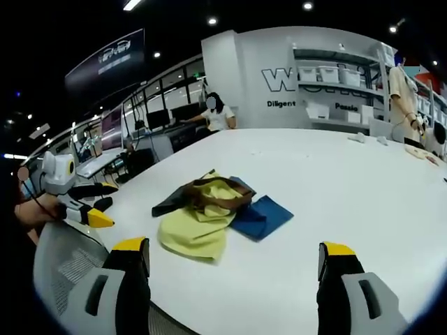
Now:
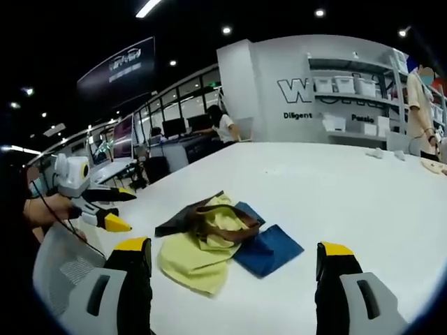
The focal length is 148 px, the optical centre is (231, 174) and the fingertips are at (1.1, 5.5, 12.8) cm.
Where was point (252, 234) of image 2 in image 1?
[246, 202]
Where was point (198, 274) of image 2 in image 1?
[198, 243]
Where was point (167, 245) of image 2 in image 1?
[166, 220]
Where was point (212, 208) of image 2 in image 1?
[207, 181]
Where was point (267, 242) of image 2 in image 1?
[259, 210]
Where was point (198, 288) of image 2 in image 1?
[199, 255]
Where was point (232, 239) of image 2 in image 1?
[228, 207]
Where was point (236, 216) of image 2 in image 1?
[230, 187]
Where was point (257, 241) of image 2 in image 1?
[251, 210]
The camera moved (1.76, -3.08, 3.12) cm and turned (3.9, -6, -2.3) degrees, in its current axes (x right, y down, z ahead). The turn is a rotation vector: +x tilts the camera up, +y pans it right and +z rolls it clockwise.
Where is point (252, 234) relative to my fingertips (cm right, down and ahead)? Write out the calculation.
In image 1: (246, 202)
Lens distortion: too large to triangulate
Depth by eye: about 23.8 cm
Right of the camera: about 3.6 cm
Down from the camera: about 10.2 cm
From the fingertips = (right, down, depth) - fingertips = (3.6, 10.2, 23.8) - (1.1, 5.5, 12.8) = (2.5, 4.7, 11.0) cm
Is that point where the fingertips would close? no
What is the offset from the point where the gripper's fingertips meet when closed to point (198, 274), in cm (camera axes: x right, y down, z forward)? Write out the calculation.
In image 1: (198, 243)
Lens distortion: too large to triangulate
Depth by eye: about 19.8 cm
Right of the camera: about -5.4 cm
Down from the camera: about 16.4 cm
From the fingertips = (right, down, depth) - fingertips = (-5.4, 16.4, 19.8) - (1.1, 5.5, 12.8) = (-6.5, 10.9, 7.0) cm
Is that point where the fingertips would close? no
